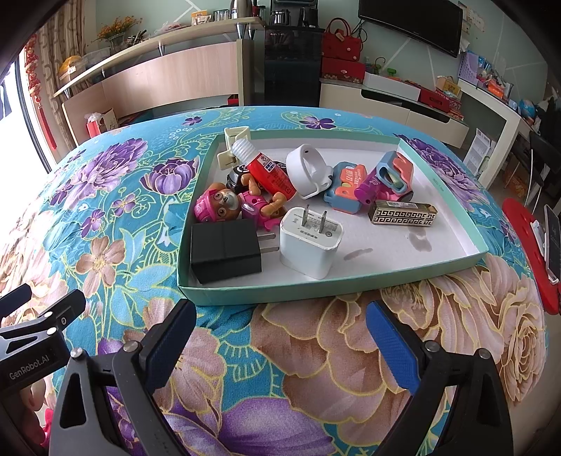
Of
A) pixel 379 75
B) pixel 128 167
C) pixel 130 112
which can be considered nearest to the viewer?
pixel 128 167

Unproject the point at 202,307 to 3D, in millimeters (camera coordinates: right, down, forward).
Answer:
(-58, 50, 149)

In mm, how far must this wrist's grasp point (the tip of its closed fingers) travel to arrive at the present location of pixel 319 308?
36

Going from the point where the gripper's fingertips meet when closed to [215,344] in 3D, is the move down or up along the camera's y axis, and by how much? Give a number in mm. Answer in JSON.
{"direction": "down", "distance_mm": 34}

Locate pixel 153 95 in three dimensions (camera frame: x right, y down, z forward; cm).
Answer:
(-91.0, -105.4, 109.0)

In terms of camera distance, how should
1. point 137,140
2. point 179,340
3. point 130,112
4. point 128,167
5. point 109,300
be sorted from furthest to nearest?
1. point 130,112
2. point 137,140
3. point 128,167
4. point 109,300
5. point 179,340

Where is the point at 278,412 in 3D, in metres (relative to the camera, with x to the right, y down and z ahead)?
(0.000, 0.107, 0.103)

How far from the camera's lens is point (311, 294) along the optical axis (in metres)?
0.15

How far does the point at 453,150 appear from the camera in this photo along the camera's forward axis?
52.45 inches

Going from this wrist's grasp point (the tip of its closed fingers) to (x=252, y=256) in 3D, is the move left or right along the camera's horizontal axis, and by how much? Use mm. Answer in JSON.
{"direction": "left", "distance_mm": 20}

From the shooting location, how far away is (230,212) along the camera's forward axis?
176 mm

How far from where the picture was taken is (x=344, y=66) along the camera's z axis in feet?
3.34

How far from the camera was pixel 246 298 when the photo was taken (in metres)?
0.14

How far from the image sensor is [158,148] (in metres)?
0.30

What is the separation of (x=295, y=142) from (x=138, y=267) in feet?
0.83

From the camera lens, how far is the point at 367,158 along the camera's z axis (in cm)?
28.1

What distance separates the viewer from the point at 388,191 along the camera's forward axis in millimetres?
200

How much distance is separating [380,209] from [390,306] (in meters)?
0.09

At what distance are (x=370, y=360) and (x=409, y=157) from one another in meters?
0.29

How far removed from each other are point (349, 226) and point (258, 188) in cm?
9.2

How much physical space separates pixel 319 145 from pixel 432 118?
60.15 inches

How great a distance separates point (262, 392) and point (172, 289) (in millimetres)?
104

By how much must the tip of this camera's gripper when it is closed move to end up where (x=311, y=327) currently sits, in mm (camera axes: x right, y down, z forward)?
(21, 23, 11)

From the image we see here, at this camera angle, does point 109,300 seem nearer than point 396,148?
Yes

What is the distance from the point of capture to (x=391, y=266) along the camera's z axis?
17.0cm

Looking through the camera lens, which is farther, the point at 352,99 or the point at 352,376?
the point at 352,99

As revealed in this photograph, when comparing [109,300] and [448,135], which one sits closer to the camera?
[109,300]
